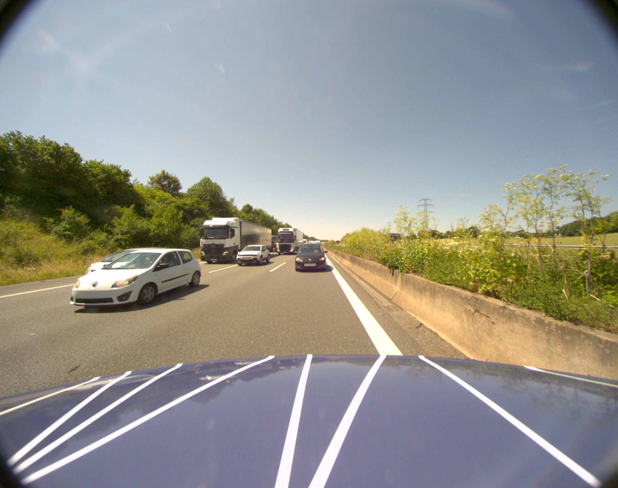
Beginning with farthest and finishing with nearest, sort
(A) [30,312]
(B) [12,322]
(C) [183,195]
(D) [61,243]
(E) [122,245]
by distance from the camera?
1. (C) [183,195]
2. (E) [122,245]
3. (D) [61,243]
4. (A) [30,312]
5. (B) [12,322]

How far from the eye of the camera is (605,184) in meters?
2.42

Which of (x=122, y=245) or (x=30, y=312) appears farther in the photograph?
(x=122, y=245)

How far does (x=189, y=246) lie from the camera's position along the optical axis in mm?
29277

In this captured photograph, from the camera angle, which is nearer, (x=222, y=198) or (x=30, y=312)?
(x=30, y=312)

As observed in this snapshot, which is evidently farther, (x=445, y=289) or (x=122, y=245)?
(x=122, y=245)

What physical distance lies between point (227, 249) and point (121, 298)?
41.4 feet

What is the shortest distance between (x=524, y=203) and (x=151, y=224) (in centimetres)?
3220

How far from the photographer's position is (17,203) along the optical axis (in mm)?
16757

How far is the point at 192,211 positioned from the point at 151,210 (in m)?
7.23

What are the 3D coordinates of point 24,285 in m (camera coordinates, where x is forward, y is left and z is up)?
(9.97, 13.10, -1.80)

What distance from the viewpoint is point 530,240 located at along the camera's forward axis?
2.49 m

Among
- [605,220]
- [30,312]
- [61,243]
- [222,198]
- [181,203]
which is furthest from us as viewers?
[222,198]

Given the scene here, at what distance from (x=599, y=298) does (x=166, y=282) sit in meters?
8.71

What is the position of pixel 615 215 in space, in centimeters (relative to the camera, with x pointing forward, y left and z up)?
(248, -349, 36)

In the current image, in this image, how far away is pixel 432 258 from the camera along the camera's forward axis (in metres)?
4.71

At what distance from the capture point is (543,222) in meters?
2.80

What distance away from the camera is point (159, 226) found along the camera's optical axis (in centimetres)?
2531

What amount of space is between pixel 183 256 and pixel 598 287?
9504 mm

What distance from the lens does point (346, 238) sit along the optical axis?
16973 mm

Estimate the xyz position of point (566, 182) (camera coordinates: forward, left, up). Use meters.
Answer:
(2.62, -3.10, 0.77)

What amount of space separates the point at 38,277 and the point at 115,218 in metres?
14.1

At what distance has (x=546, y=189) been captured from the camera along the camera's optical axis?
9.06ft
